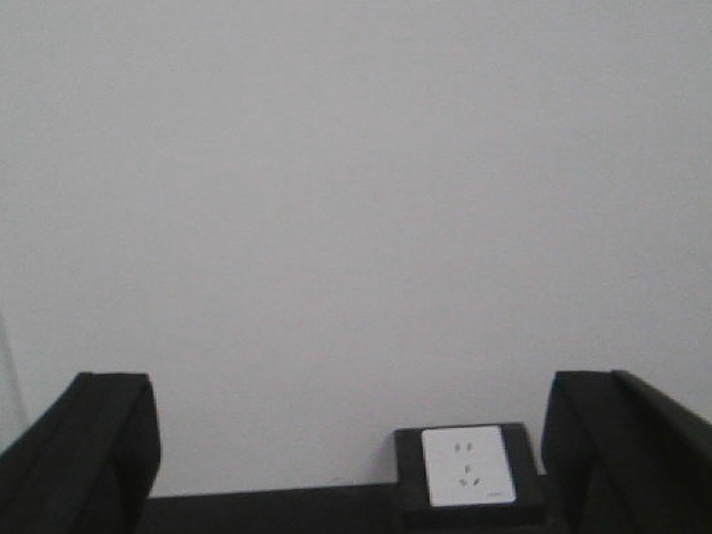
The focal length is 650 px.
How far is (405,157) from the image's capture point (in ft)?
2.24

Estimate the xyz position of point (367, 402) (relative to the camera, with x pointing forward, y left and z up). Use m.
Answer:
(0.759, -0.014, -0.156)

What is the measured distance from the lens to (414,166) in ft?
2.25

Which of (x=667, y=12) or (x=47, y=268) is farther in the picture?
(x=47, y=268)

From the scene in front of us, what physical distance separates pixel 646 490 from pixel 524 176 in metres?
0.63

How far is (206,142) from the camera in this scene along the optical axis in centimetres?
68.5

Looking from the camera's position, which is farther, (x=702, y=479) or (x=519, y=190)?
(x=519, y=190)

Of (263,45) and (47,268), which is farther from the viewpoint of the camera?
(47,268)

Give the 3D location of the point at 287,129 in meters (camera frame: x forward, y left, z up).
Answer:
(0.680, 0.072, 0.145)

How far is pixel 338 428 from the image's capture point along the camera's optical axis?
0.77 m

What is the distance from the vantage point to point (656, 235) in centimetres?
69.7

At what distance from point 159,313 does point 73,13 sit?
32.7 cm

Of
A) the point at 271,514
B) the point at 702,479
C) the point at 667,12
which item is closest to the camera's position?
the point at 702,479

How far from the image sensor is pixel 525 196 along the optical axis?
691mm

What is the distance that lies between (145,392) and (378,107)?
59.2 centimetres

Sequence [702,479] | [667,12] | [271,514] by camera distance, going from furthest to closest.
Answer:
[271,514]
[667,12]
[702,479]

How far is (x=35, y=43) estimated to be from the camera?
0.66 meters

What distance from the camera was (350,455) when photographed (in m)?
0.78

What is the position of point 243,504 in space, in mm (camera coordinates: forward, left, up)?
(734, 124, -262)

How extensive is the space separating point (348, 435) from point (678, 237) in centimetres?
42.3

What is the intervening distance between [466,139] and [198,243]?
309 millimetres

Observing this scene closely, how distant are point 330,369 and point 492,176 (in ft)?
0.92

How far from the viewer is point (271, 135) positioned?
682 mm
